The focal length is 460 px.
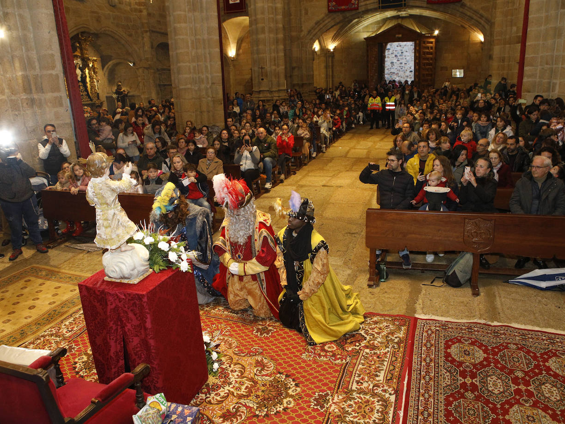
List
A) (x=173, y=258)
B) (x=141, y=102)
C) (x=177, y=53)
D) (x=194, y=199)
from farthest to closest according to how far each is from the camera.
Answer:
1. (x=141, y=102)
2. (x=177, y=53)
3. (x=194, y=199)
4. (x=173, y=258)

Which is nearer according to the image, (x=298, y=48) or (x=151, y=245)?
(x=151, y=245)

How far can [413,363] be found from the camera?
13.6 feet

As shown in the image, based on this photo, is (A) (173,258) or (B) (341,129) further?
(B) (341,129)

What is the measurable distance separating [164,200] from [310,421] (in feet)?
8.51

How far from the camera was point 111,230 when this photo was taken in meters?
3.29

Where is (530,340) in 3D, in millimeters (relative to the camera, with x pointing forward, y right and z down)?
(4367, 2332, 1213)

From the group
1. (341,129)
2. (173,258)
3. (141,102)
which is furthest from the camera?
(141,102)

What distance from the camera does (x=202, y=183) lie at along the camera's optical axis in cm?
715

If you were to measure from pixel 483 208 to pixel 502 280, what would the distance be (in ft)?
3.02

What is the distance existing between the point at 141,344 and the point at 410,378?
225 cm

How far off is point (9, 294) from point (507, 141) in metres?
7.46

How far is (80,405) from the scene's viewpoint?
295cm

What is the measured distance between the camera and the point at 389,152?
20.3 feet

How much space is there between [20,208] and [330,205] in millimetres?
5293

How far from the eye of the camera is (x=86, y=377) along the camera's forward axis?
4.18 m

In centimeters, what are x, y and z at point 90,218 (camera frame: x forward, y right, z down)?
(735, -304, 11)

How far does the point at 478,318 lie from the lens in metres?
4.86

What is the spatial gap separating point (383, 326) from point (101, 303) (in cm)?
275

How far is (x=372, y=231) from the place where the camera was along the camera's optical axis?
18.6 ft

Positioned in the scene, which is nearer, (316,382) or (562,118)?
(316,382)

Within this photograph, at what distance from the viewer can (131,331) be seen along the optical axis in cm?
342

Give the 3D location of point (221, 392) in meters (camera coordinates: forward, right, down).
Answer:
(3.90, -0.51, 1.51)
